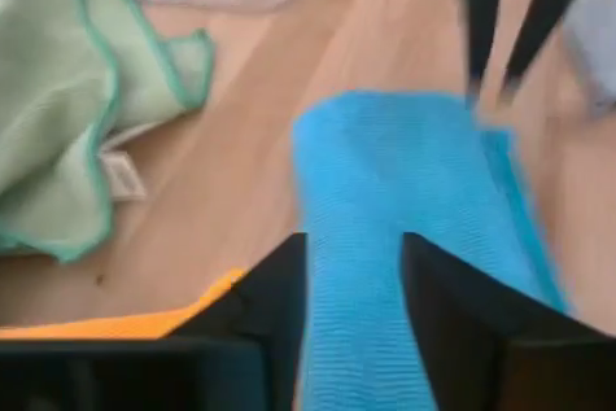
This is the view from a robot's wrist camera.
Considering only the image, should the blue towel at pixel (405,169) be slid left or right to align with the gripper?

Left

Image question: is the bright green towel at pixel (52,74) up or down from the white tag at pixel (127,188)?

Up

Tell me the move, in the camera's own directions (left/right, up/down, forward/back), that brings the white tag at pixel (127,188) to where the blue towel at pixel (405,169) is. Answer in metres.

0.136 meters to the right, 0.009 meters up, 0.017 meters back

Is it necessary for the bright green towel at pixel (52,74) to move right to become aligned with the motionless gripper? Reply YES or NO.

YES

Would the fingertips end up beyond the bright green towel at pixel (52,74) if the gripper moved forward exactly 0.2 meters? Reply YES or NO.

YES

